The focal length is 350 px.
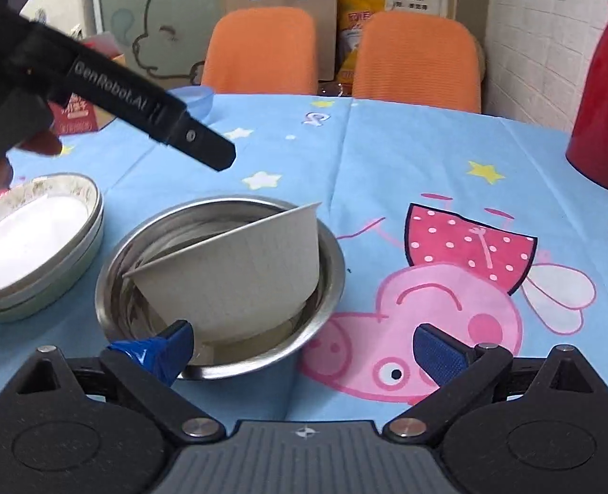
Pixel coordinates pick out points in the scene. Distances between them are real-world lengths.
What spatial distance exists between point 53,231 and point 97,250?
0.068m

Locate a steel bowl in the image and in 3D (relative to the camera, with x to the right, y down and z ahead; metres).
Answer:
(118,257), at (-0.116, 0.007, 0.200)

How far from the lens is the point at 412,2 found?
111.8 centimetres

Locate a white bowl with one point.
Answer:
(237, 271)

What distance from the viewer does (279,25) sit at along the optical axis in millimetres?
874

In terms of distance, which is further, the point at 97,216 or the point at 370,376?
the point at 97,216

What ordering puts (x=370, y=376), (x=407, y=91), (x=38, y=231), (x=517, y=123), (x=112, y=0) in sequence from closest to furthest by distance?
(x=370, y=376), (x=38, y=231), (x=517, y=123), (x=407, y=91), (x=112, y=0)

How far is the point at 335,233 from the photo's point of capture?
0.287 meters

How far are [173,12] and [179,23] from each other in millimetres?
72

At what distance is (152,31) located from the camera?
1372mm

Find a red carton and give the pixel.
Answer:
[76, 113]

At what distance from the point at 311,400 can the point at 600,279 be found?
0.877 feet

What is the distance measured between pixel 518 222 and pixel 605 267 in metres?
0.102

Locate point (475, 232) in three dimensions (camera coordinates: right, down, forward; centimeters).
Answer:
(15.0, -1.3, 28.5)

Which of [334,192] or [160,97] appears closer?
[160,97]

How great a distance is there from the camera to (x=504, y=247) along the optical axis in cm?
26.8

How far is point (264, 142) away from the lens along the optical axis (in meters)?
0.426

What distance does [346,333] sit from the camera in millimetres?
212

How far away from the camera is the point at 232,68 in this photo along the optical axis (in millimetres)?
948

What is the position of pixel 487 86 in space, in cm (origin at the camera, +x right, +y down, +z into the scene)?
(71.6, -62.4, 114.4)
